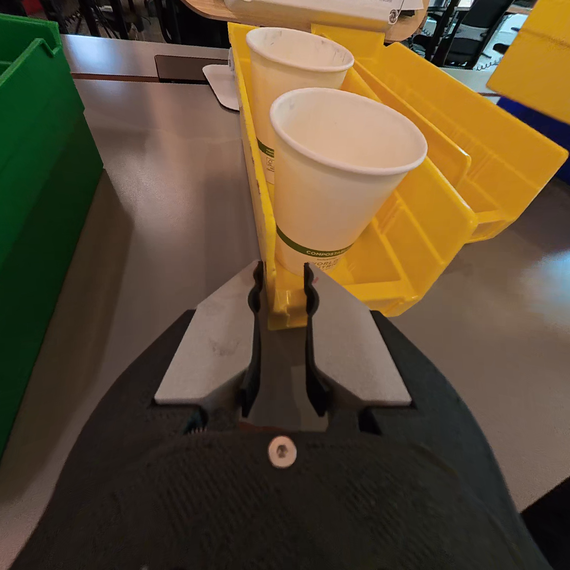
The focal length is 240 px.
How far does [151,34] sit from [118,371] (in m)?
3.792

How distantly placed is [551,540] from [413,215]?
233mm

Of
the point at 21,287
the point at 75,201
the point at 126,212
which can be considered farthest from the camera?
the point at 126,212

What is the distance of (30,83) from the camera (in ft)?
0.463

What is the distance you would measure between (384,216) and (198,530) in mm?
183

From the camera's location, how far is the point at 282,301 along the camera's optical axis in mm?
138

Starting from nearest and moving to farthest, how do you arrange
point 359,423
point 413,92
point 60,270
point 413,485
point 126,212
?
point 413,485, point 359,423, point 60,270, point 126,212, point 413,92

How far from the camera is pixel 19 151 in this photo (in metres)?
0.132

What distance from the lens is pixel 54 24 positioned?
16.9cm

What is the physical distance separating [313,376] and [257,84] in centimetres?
21.8

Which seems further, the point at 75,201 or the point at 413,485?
the point at 75,201

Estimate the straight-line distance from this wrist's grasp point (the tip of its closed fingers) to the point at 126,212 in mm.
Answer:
169

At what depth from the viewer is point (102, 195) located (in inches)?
8.97

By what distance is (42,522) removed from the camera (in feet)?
0.143

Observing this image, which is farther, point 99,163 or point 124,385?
point 99,163

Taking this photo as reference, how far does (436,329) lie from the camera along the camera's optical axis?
0.661ft

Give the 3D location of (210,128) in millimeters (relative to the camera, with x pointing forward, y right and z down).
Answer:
(319, -99, -209)

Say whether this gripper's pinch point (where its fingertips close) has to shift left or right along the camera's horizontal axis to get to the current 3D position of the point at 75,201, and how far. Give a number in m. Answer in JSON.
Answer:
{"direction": "left", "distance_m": 0.168}

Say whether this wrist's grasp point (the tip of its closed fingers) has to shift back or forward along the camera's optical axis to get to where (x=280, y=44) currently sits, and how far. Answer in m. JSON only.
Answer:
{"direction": "forward", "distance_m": 0.048}

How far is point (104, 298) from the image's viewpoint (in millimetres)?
174

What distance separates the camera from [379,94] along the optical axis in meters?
0.206

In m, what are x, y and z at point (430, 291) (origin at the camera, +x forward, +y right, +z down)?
(0.223, 0.136, 0.006)

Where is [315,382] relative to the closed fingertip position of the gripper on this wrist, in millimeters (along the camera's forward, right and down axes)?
(-81, 10, 44)

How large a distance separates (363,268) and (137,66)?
1.618 feet

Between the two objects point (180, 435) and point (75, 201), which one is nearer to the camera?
point (180, 435)

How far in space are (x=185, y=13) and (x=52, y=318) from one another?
1877 millimetres

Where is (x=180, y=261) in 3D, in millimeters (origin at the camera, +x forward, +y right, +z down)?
(201, -87, -20)
